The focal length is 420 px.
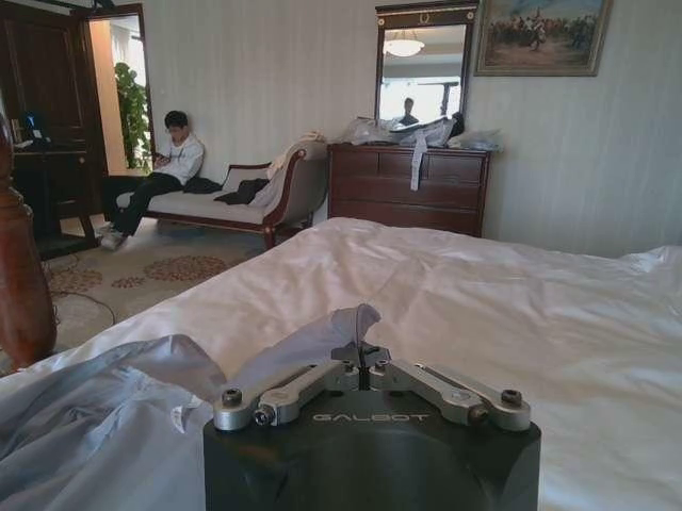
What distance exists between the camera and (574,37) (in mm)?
2822

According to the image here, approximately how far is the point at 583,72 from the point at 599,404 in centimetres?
304.0

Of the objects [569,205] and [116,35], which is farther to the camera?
[116,35]

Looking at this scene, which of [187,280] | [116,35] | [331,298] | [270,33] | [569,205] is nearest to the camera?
[331,298]

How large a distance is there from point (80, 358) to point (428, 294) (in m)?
0.708

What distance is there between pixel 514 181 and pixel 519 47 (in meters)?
0.952

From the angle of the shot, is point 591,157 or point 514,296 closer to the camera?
point 514,296

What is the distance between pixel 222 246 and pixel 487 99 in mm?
2442

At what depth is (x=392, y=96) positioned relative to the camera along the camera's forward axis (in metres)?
3.325

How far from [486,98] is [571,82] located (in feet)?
1.866

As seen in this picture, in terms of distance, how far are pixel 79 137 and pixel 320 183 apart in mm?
2874

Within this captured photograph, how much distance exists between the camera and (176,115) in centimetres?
394.0

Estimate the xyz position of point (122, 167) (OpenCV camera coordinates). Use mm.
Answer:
(-2586, -1095, 5000)

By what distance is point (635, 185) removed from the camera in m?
2.927

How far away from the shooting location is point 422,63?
3181 mm

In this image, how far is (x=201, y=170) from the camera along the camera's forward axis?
425.0 cm

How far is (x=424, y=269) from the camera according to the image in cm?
115.1

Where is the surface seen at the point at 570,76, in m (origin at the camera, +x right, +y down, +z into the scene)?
(1.641, -1.279, 2.896)

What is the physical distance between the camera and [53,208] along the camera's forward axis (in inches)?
139.08

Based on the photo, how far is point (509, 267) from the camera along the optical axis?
122.9 centimetres

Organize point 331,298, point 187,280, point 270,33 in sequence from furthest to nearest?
point 270,33 → point 187,280 → point 331,298

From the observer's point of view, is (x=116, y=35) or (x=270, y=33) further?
(x=116, y=35)

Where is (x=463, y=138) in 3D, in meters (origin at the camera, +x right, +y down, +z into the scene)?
(0.875, -0.826, 2.875)
